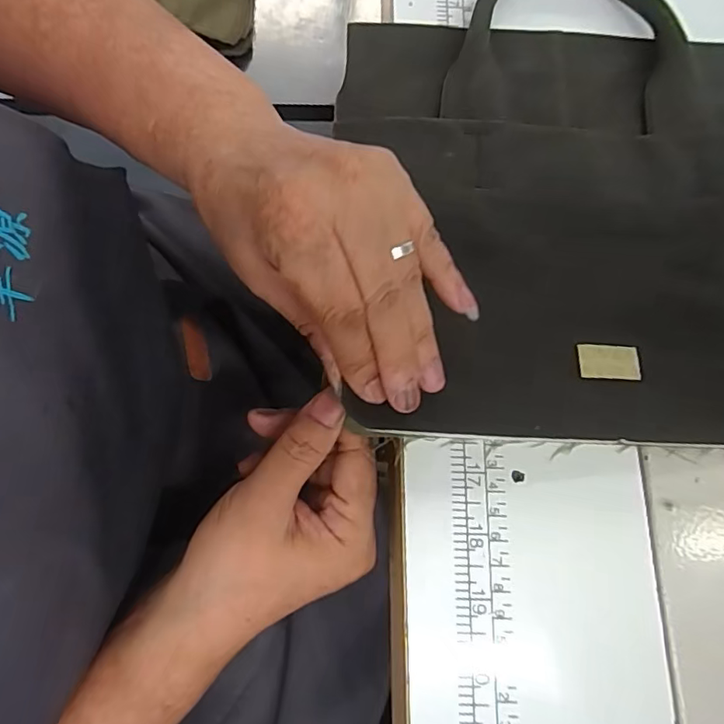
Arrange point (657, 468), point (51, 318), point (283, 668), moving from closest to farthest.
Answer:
point (51, 318) < point (657, 468) < point (283, 668)

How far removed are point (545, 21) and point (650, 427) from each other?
0.23 meters

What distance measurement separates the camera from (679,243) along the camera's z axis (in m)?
0.26

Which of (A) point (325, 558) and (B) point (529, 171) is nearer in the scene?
(A) point (325, 558)

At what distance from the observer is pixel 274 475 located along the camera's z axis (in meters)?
0.22

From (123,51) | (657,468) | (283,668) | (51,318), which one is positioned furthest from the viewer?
(283,668)

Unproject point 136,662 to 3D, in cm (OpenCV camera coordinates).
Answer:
(-9.5, 12.4, 21.3)

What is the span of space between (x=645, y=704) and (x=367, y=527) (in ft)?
0.42

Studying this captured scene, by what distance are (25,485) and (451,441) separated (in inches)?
6.57

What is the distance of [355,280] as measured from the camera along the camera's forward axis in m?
0.19

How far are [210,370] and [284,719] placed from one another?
0.25m

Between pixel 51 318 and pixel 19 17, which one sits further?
pixel 19 17

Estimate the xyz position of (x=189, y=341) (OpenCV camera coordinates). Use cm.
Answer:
(-11.6, -1.4, 33.5)

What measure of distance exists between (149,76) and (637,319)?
24.4 centimetres

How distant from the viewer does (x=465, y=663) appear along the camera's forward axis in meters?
0.22

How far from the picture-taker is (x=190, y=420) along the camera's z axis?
318 millimetres

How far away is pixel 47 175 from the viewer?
187mm

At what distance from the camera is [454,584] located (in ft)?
0.74

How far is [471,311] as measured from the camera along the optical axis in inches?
8.81

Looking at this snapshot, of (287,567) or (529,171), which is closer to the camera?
(287,567)

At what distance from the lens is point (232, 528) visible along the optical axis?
21.4 centimetres

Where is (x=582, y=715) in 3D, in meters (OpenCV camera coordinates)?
(0.084, 0.138, 0.221)
